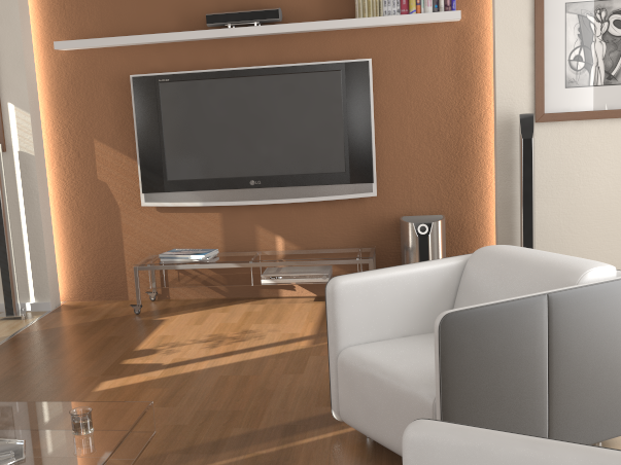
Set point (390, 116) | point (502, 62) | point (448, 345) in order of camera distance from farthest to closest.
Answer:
point (390, 116), point (502, 62), point (448, 345)

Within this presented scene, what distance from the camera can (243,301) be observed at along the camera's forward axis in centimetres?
616

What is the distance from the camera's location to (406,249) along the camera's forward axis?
5.84 m

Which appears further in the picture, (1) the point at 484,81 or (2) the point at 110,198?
(2) the point at 110,198

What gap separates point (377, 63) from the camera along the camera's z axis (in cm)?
595

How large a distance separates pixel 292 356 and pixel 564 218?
2016 millimetres

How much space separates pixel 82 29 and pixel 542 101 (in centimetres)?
302

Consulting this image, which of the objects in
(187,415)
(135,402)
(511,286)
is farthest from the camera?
(187,415)

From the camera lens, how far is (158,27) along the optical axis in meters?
6.06

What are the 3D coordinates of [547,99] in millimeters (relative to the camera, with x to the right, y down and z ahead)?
(1420, -799, 5624)

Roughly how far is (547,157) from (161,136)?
2.48m

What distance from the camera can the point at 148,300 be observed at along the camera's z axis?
634 centimetres

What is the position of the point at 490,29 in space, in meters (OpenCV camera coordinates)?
(1.12, -1.27, 5.84)

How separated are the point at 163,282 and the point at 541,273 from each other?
3.16 meters

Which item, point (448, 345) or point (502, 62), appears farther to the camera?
point (502, 62)

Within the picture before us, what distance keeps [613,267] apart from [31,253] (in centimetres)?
406

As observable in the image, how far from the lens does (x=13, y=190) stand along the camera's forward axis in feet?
20.0

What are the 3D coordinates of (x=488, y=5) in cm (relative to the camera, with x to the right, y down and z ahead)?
(110, -141, 582)

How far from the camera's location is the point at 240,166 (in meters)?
6.06

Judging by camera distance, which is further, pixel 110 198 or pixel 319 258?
pixel 110 198

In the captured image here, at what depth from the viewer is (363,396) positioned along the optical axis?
11.5ft

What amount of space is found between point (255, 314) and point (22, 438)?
2850 mm

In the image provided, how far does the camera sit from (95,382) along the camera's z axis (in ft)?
15.0
